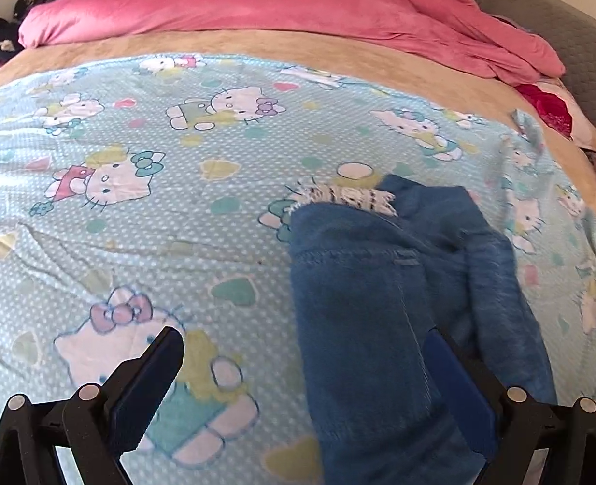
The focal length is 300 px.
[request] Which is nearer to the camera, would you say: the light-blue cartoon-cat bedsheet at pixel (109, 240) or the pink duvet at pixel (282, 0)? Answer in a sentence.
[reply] The nearer one is the light-blue cartoon-cat bedsheet.
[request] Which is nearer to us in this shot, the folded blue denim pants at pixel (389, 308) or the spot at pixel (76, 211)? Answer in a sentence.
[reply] Pretty sure it's the folded blue denim pants at pixel (389, 308).
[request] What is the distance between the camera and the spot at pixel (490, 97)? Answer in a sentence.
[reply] It's about 23.1 in away.
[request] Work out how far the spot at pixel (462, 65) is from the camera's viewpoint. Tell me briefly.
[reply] Looks like 26.9 in.
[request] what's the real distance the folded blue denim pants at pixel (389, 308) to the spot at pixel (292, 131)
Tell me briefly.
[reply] ~8.7 in
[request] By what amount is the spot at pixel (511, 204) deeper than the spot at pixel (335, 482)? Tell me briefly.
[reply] Approximately 6.3 in.
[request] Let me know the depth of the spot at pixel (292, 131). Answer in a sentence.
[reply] The spot at pixel (292, 131) sits about 11.7 in away.
